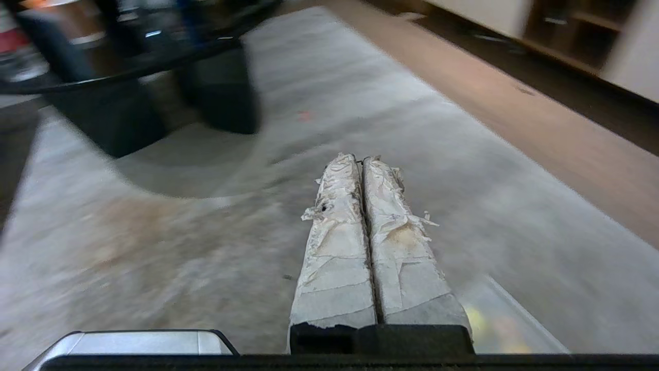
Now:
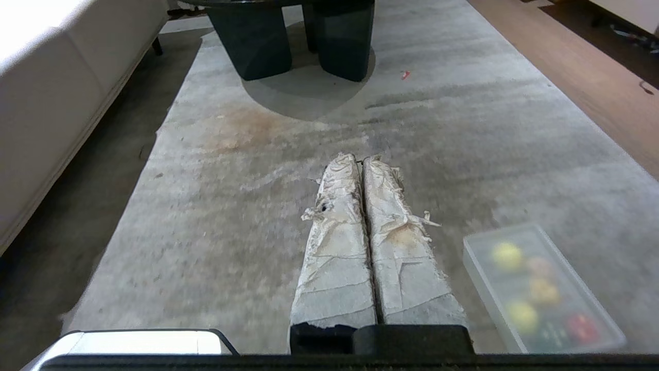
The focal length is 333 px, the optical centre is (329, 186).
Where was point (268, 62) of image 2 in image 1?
[137, 131]
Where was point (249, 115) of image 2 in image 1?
[126, 207]
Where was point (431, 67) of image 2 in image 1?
[326, 101]
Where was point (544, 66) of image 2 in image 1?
[433, 80]
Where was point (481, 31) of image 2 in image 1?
[364, 52]
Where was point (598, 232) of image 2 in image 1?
[540, 259]
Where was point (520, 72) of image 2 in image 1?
[414, 91]
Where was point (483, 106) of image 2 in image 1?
[390, 137]
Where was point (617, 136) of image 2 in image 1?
[518, 143]
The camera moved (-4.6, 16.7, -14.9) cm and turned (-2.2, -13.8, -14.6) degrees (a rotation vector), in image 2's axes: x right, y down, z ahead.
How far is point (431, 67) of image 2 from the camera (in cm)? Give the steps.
Same point in image 1: (326, 101)
Lens distortion: small
With the camera's turn undone = (326, 101) rotated by (2.2, 13.8, 14.6) degrees = (432, 97)
Parallax in y = 97 − 67 = 30 px
Pixels from centre = 97 − 186 = -89 px
Depth = (focal length × move down − pixels from centre × move ahead) / parallax = (333 × 16.7 − (-89) × (-14.9)) / 30 = (5561.1 − 1326.1) / 30 = 4235 / 30 = 141.2 cm
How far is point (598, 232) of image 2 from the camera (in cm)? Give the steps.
Same point in image 1: (540, 259)
Lens distortion: small
With the camera's turn undone = (540, 259) rotated by (2.2, 13.8, 14.6) degrees = (639, 331)
Parallax in y = 331 − 232 = 99 px
Pixels from centre = 331 − 186 = 145 px
Depth = (focal length × move down − pixels from centre × move ahead) / parallax = (333 × 16.7 − 145 × (-14.9)) / 99 = (5561.1 − (-2160.5)) / 99 = 7721.6 / 99 = 78.0 cm
